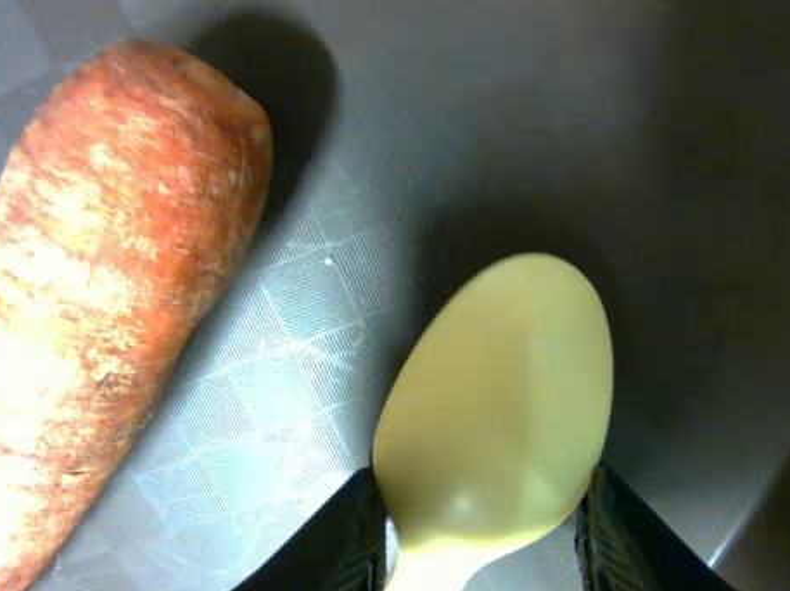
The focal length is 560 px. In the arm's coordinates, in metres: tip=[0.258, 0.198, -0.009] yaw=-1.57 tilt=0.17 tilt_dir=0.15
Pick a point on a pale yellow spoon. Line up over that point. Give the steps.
Pale yellow spoon: pixel (495, 398)
Where the gripper would land: (470, 514)
Offset right in the image ≈ 0.003 m
Offset up in the image ≈ 0.025 m
Image right, in the arm's axes = (cos(yaw), sin(yaw)) = (cos(-1.57), sin(-1.57)) = (0.001, -1.000)
Image up, in the arm's axes = (-sin(yaw), cos(yaw)) = (1.000, 0.001)
Move = offset right × image right + offset up × image up = 0.003 × (0.001, -1.000) + 0.025 × (1.000, 0.001) = (0.025, -0.003) m
Goal = tip + move = (0.258, 0.198) + (0.025, -0.003) = (0.283, 0.195) m
Distance to move = √(0.025² + (-0.003)²) = 0.025 m
Lined up already (within 0.02 m)? 0.025 ≥ 0.02, so no
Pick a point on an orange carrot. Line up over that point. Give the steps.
Orange carrot: pixel (80, 296)
Where the gripper would land: (470, 514)
Offset right in the image ≈ -0.042 m
Offset up in the image ≈ 0.044 m
Image right, in the arm's axes = (cos(yaw), sin(yaw)) = (cos(-1.57), sin(-1.57)) = (0.001, -1.000)
Image up, in the arm's axes = (-sin(yaw), cos(yaw)) = (1.000, 0.001)
Move = offset right × image right + offset up × image up = -0.042 × (0.001, -1.000) + 0.044 × (1.000, 0.001) = (0.044, 0.042) m
Goal = tip + move = (0.258, 0.198) + (0.044, 0.042) = (0.302, 0.240) m
Distance to move = √(0.044² + 0.042²) = 0.061 m
Lined up already (within 0.02 m)? 0.061 ≥ 0.02, so no
